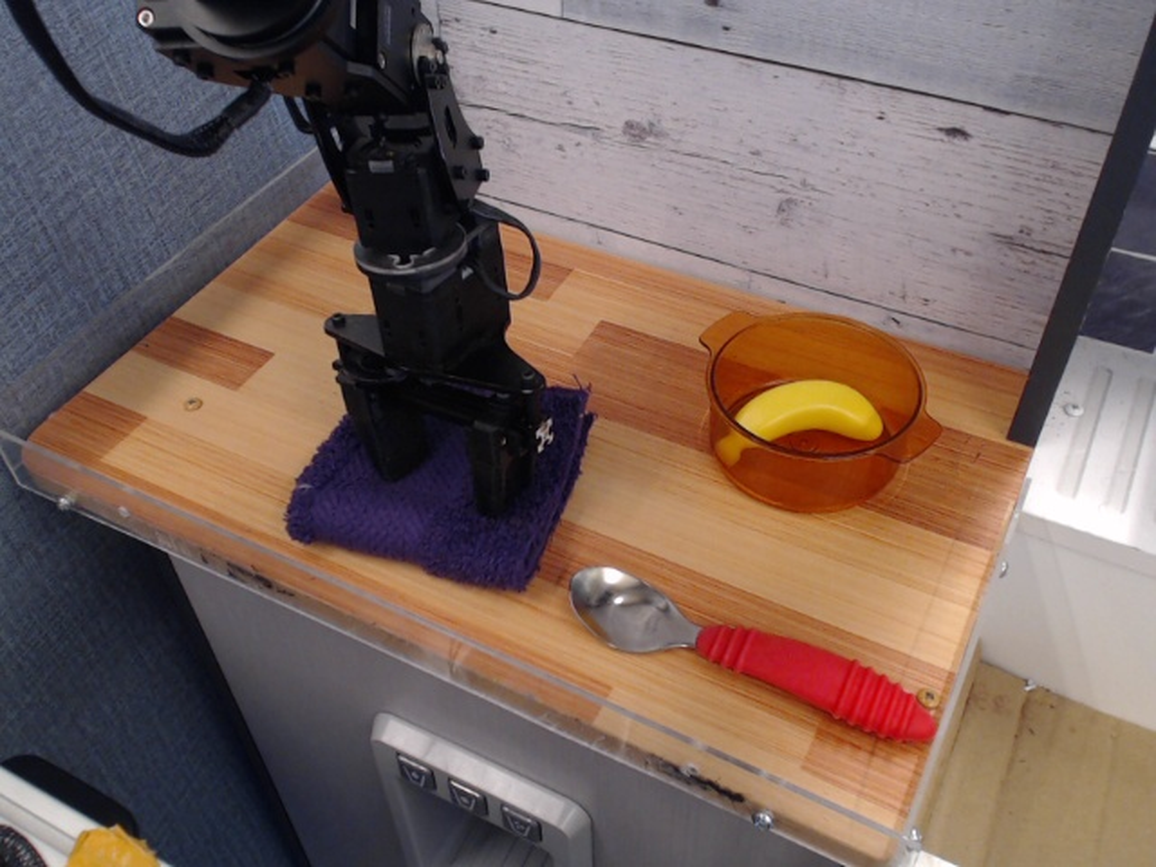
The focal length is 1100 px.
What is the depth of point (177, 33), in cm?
28.7
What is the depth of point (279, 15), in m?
0.264
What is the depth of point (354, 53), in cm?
30.7
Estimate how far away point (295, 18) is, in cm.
26.9
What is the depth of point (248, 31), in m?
0.268
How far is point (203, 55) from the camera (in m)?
0.294
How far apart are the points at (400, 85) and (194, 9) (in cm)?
7.2
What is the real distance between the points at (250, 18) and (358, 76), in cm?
4.9
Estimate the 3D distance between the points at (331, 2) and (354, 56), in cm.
3.5
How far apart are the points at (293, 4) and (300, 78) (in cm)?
4.9
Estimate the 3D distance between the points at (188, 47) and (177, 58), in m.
0.010
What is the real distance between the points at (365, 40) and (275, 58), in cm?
2.9
